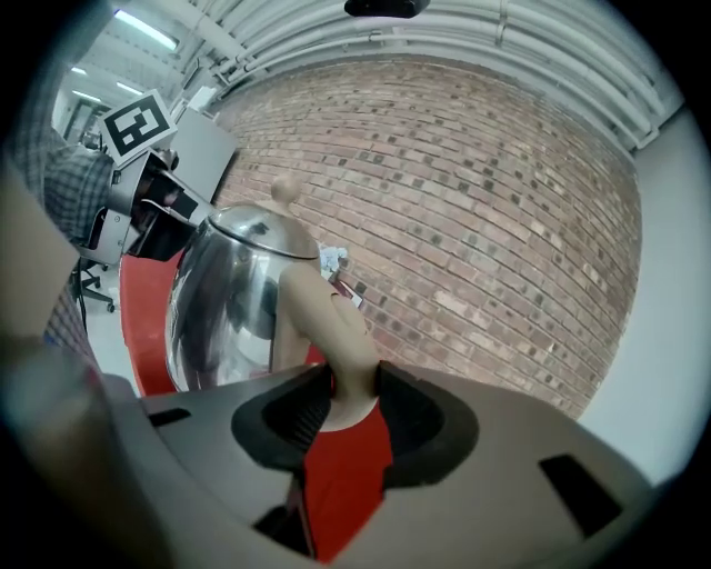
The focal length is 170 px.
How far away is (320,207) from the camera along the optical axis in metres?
0.699

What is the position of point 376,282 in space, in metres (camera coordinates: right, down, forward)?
(0.076, 0.001, 0.618)

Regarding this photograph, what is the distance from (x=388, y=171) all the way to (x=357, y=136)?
10.79 inches

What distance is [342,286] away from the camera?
576mm

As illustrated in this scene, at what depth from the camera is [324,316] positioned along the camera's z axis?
9.8 centimetres

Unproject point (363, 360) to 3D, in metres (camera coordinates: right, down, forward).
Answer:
(0.005, 0.047, 0.095)

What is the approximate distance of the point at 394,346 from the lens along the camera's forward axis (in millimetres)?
592

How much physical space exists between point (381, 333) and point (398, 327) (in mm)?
68

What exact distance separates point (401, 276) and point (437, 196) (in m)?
0.327

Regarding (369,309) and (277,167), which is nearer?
(369,309)

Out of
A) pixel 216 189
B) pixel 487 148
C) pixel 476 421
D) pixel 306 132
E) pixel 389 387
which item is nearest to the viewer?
pixel 476 421

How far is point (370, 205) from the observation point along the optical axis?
0.624m

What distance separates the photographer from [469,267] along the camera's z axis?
509mm

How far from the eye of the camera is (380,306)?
0.612 metres

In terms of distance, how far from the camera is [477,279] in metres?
0.500

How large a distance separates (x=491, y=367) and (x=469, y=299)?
27.2 cm

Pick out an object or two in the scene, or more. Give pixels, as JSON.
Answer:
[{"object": "handle", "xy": [333, 322]}]

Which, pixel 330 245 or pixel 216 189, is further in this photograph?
pixel 216 189
